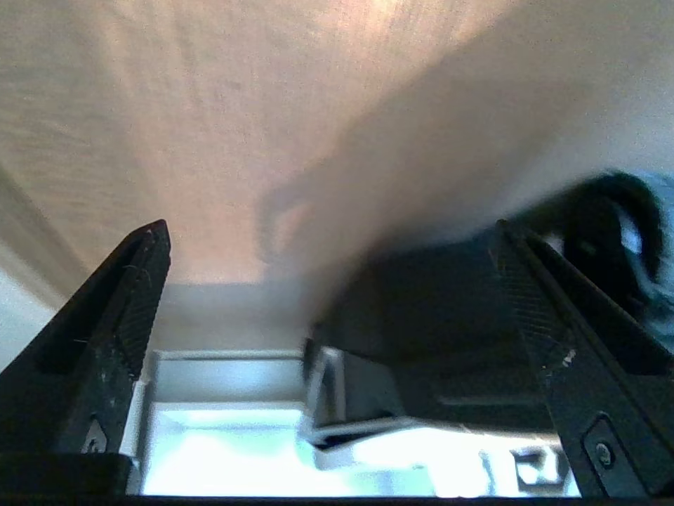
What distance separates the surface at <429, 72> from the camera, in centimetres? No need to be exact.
34 cm or so.
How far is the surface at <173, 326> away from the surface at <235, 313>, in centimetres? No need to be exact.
Close to 13 cm.
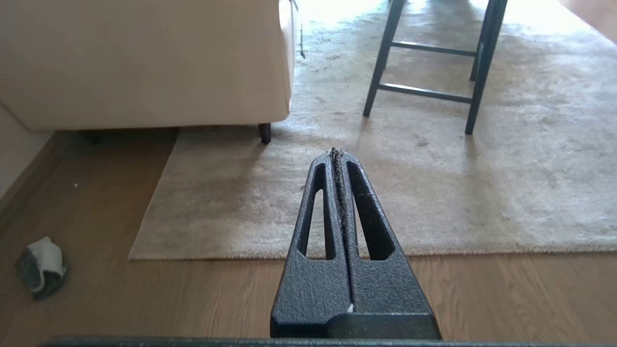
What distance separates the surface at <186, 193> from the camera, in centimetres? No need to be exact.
96 cm or so.
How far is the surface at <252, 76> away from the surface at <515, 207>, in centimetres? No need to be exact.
Close to 83 cm.
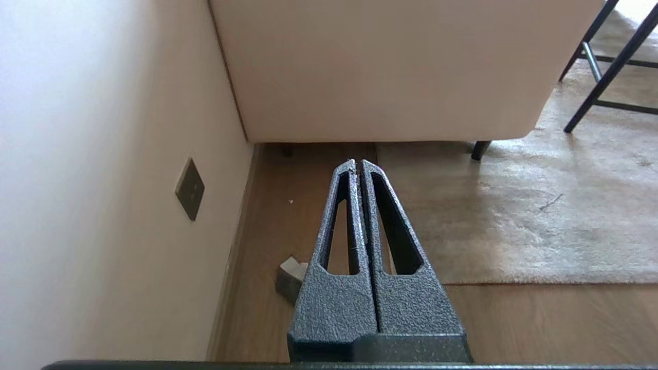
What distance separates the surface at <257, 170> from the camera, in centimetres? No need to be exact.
107 cm or so.
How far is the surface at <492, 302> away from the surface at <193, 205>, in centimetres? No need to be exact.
Close to 73 cm.
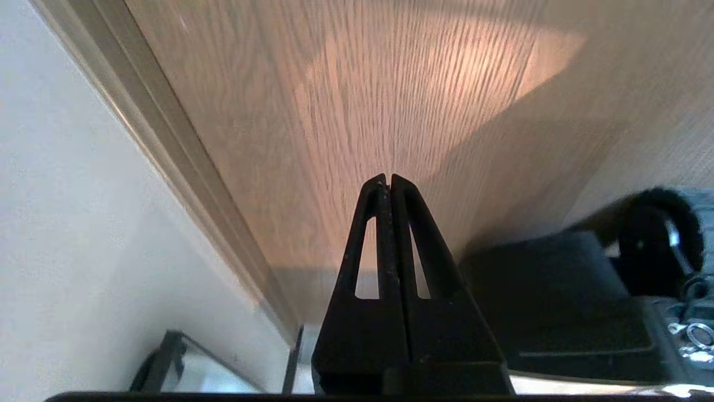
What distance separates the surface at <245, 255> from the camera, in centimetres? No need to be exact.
63 cm or so.
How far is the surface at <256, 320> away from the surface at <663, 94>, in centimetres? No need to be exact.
Close to 71 cm.
